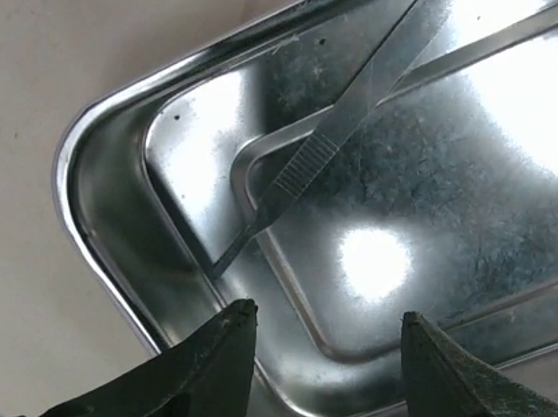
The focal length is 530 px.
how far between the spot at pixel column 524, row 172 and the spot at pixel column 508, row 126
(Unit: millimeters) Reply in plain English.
The 3D distance between the spot at pixel column 524, row 172 and the spot at pixel column 508, row 126 comes to 17 mm.

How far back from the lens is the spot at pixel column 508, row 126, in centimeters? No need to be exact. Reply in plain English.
The distance from the camera to the spot at pixel column 508, row 126 is 17 cm.

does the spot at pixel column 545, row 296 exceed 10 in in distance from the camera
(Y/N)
N

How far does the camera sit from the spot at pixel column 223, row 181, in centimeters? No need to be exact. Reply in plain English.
The camera sees the spot at pixel column 223, row 181 at a depth of 18 cm.

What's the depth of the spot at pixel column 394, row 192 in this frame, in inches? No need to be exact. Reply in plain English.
Looking through the camera, the spot at pixel column 394, row 192 is about 7 in away.

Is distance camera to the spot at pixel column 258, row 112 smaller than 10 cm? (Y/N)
N

